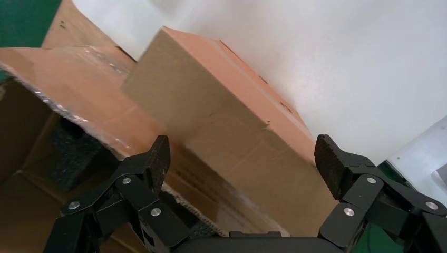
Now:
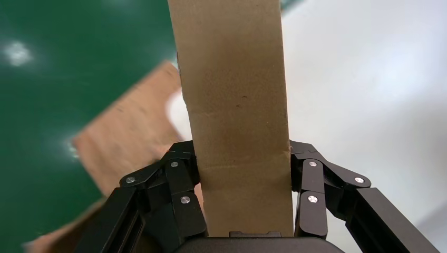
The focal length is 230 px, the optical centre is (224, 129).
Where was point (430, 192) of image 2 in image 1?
out of view
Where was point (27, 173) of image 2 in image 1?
out of view
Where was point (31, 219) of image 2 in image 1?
out of view
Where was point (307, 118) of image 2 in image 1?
out of view
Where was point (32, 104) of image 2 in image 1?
out of view
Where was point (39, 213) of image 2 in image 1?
out of view
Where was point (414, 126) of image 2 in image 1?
out of view
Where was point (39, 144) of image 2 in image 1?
out of view
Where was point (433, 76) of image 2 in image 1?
out of view
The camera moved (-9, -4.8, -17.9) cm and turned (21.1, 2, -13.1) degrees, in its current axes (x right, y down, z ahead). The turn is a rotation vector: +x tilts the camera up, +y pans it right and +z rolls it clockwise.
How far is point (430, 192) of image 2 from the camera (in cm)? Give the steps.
Same point in image 1: out of view, so can't triangulate
Depth ≈ 54.0 cm
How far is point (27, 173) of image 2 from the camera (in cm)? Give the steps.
Same point in image 1: out of view, so can't triangulate
Depth ≈ 58.9 cm
